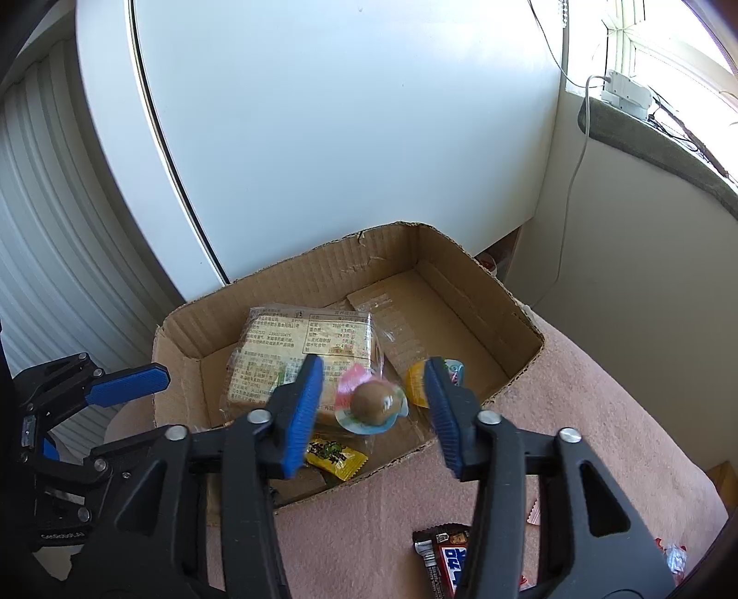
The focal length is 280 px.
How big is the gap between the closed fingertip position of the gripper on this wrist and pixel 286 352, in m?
0.09

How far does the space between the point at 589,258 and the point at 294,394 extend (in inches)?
24.34

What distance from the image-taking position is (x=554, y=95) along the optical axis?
0.35 m

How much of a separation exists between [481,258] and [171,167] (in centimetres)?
65.7

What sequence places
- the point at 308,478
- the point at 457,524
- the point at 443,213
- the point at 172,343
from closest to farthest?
the point at 457,524, the point at 308,478, the point at 172,343, the point at 443,213

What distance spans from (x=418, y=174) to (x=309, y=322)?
0.21 m

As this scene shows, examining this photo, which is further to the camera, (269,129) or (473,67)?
(473,67)

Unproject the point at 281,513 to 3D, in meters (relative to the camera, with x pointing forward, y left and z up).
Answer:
(0.146, 0.062, -0.155)

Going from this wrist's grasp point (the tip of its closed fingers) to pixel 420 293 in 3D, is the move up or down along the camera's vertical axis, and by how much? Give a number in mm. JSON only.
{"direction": "up", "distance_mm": 35}

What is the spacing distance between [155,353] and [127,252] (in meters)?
0.18

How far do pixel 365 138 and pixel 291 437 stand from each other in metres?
0.24

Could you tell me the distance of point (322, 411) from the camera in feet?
0.55

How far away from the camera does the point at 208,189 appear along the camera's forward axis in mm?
178

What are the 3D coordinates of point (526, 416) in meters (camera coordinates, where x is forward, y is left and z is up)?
(0.182, -0.122, -0.098)

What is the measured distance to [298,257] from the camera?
0.761ft

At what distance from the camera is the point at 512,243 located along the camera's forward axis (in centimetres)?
65.2

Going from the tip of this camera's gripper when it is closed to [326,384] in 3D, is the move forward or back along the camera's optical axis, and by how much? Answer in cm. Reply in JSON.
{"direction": "forward", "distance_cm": 4.7}

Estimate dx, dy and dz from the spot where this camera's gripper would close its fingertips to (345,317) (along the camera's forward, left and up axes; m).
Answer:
(0.072, 0.019, 0.018)

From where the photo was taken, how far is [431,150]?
285 millimetres

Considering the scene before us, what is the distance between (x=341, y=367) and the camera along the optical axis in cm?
18.1

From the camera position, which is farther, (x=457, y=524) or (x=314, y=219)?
(x=314, y=219)

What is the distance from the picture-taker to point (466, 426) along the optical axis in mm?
71

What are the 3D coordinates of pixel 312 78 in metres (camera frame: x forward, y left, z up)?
(0.169, 0.044, 0.163)

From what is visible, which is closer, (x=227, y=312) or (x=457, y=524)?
(x=457, y=524)

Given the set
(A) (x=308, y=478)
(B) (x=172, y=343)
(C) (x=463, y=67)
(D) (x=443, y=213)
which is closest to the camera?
(A) (x=308, y=478)

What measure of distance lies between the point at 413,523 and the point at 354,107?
32.0cm

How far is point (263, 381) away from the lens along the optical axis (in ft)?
0.60
